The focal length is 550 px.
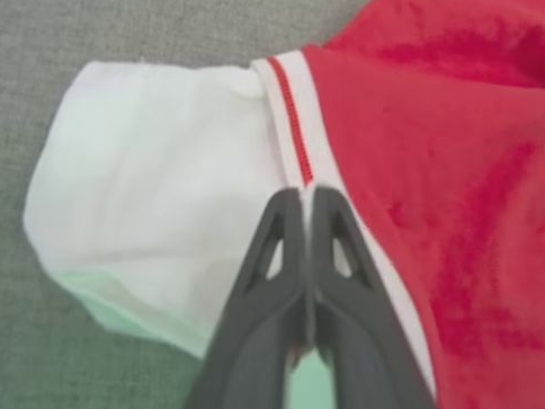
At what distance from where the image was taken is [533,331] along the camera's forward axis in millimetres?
161

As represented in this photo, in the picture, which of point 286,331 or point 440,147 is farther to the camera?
point 440,147

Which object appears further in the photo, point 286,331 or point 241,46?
point 241,46

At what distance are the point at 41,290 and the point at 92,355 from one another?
0.063ft

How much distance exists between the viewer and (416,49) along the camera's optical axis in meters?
0.166

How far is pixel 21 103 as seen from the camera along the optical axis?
14.6cm

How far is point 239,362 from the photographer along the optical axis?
7.0 cm

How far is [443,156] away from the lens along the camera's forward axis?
0.503ft

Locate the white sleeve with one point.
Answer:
(140, 195)

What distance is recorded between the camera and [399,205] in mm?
151

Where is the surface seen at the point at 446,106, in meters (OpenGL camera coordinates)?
(0.050, 0.028, -0.154)

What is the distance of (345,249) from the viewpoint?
3.35 inches

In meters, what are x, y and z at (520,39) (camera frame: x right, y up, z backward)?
(0.081, 0.053, -0.169)

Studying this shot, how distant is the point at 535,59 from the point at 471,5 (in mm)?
30

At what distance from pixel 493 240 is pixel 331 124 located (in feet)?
0.201

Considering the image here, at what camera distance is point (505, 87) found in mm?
162

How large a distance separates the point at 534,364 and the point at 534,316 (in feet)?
0.045

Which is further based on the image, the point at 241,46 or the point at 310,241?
the point at 241,46
